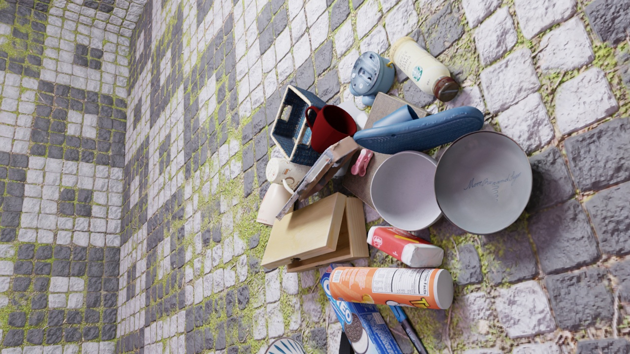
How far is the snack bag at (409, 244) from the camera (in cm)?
77.8
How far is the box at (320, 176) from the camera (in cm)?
94.1
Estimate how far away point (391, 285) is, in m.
0.744
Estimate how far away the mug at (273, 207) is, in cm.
115.1
